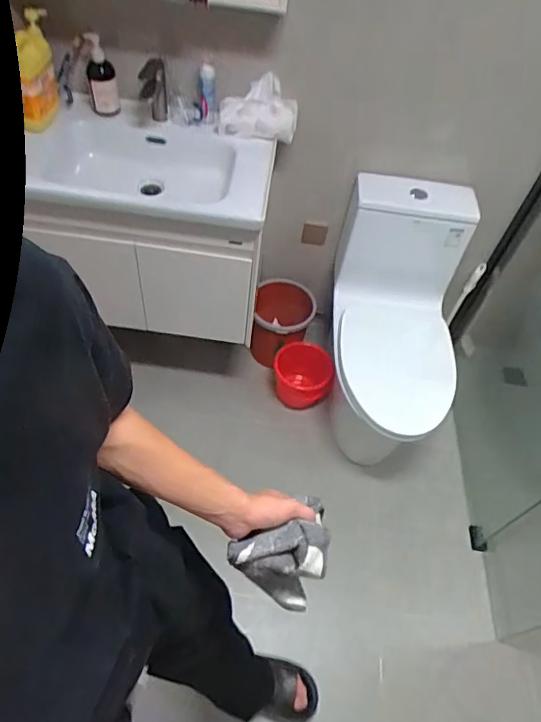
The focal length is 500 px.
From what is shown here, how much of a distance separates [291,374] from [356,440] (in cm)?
34.7

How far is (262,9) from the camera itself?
3.782 feet

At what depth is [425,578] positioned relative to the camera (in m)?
1.575

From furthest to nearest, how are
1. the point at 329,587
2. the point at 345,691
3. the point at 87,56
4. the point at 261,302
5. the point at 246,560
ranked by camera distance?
the point at 261,302 → the point at 329,587 → the point at 345,691 → the point at 87,56 → the point at 246,560

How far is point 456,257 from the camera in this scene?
1.655m

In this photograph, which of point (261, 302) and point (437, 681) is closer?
point (437, 681)

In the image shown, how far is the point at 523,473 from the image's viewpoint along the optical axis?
87.73 inches

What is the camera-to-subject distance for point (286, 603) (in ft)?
2.222

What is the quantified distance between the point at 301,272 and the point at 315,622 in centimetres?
122.2

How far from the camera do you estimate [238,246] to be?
1348 mm

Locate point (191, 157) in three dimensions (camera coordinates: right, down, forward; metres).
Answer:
(-0.226, -0.582, 1.440)

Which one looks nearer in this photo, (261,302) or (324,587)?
(324,587)

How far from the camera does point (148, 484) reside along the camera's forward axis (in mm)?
577

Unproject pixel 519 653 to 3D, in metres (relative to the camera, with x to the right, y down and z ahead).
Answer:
(0.762, 0.893, 1.541)

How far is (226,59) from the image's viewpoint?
4.680 feet

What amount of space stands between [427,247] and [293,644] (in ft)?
4.265

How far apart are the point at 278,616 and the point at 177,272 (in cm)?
107.7

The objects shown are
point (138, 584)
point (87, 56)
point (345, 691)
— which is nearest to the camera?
point (138, 584)

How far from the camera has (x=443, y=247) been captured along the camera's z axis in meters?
1.621

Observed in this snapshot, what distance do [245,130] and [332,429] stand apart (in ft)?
3.567

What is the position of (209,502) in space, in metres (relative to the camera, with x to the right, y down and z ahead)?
(-0.074, 0.172, 0.612)

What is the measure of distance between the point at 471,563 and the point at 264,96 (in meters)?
1.554
